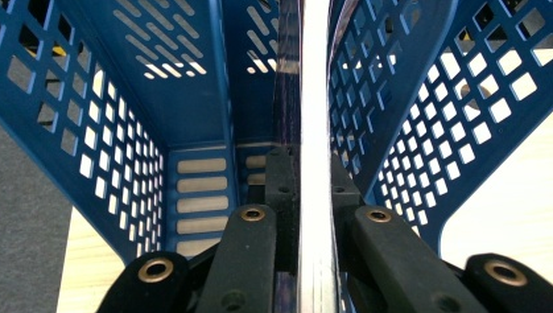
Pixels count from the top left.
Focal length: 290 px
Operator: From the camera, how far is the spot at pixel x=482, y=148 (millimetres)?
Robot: 191 millimetres
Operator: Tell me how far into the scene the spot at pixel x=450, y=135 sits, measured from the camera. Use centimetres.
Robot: 22.0 centimetres
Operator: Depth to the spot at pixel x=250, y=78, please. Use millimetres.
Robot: 250 millimetres
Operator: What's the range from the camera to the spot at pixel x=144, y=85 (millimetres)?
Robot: 236 millimetres
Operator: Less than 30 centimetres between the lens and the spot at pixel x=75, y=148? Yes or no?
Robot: Yes
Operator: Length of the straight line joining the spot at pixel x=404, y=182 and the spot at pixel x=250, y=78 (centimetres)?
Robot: 18.1 centimetres
